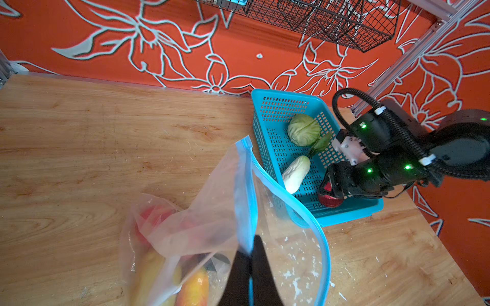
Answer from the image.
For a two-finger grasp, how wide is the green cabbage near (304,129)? To grasp the green cabbage near (304,129), the gripper must open about 9.6 cm.
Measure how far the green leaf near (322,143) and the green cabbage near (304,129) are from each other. Going straight from the green leaf near (322,143) to the green cabbage near (304,129) covers 6.3 cm.
